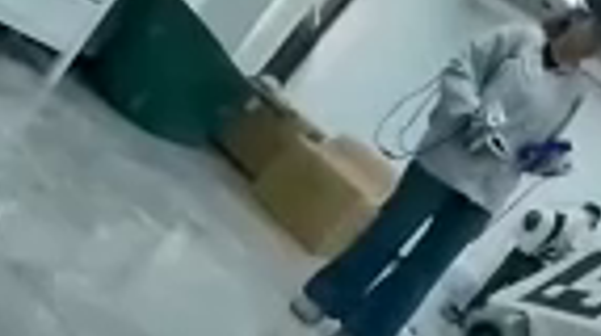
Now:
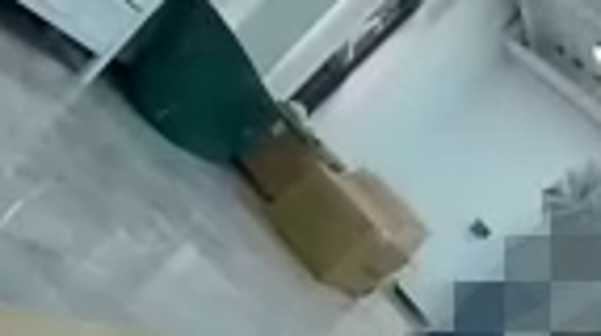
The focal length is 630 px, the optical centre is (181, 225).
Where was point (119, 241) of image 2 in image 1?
[104, 241]
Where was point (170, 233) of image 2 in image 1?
[153, 225]
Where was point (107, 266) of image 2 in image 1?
[94, 273]
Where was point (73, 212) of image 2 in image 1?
[54, 219]
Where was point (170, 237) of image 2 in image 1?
[154, 230]
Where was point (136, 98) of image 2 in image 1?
[106, 90]
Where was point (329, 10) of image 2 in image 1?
out of view
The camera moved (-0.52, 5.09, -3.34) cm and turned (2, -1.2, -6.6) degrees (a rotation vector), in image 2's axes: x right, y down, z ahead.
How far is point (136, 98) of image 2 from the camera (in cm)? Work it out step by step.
In image 1: (106, 90)
Lens distortion: small
Corrected for the turn = (106, 90) rotated by (-2, 1.2, 6.6) degrees = (134, 106)
Shift in y = 106 - 98 = 8 px, too small to triangulate
Depth by eye ≈ 328.8 cm
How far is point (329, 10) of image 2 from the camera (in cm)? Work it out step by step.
In image 1: out of view, so can't triangulate
Depth by eye ≈ 434.7 cm
